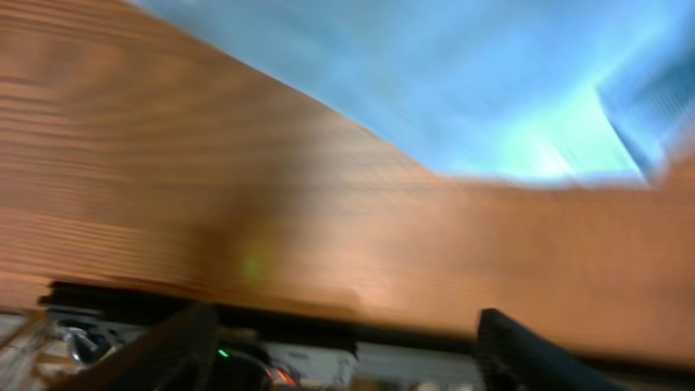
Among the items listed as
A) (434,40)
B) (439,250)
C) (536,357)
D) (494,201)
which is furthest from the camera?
(439,250)

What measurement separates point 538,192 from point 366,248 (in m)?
0.101

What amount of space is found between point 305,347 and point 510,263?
0.524 feet

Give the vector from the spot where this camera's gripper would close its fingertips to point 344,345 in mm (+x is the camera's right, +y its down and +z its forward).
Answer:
(-2, 83, 179)

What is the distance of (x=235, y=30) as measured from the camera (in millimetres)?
136

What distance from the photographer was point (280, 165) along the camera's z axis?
0.592 feet

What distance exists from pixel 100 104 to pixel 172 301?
0.604ft

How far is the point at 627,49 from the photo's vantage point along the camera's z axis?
128 mm

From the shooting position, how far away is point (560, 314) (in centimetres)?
25.3

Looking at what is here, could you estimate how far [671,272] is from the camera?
21.1 cm

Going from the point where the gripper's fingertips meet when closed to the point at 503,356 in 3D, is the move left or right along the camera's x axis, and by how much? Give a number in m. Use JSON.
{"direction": "right", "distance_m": 0.037}

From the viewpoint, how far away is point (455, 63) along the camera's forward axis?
0.451 feet

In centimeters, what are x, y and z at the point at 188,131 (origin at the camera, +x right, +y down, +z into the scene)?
(-7.8, -3.1, 17.1)

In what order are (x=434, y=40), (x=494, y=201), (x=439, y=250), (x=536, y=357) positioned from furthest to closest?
(x=439, y=250) > (x=494, y=201) > (x=434, y=40) > (x=536, y=357)

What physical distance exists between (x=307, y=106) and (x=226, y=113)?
0.127ft

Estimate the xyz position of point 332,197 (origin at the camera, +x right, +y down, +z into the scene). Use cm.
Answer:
(-0.9, 0.0, 19.3)

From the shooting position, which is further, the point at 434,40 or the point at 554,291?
the point at 554,291

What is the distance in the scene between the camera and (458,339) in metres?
0.291

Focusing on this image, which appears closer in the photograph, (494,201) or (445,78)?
(445,78)

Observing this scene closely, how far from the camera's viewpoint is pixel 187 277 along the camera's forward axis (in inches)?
10.34

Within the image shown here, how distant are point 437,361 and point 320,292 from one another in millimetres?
119

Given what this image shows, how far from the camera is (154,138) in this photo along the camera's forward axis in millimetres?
175

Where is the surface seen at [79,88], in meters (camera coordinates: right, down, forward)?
(-0.123, -0.049, 0.159)

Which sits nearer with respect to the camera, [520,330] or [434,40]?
[520,330]

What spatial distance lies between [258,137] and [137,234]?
0.415 feet

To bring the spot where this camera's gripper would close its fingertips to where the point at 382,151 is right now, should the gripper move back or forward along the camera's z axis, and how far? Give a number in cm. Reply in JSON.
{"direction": "forward", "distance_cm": 7.4}

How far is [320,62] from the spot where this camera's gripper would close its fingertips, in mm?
100
